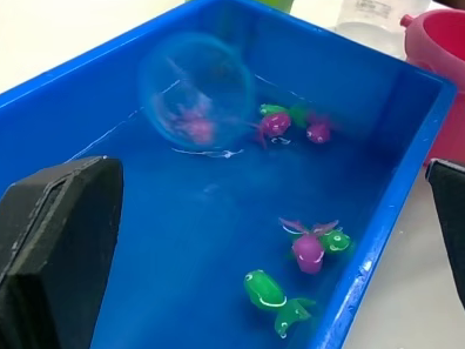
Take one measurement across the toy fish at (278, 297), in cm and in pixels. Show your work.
Real size ≈ 3.3 cm
Edge pixels: (257, 270), (298, 321)
Size in the image = sqrt((298 - 257)^2 + (321 - 270)^2) = 65 px
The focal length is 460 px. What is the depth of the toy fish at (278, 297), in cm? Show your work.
Depth = focal length * real size / size in the image = 460 * 3.3 / 65 = 23.4 cm
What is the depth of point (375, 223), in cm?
20.6
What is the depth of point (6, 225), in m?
0.06
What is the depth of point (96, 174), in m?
0.08
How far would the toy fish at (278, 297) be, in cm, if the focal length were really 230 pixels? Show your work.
Depth = focal length * real size / size in the image = 230 * 3.3 / 65 = 11.7 cm
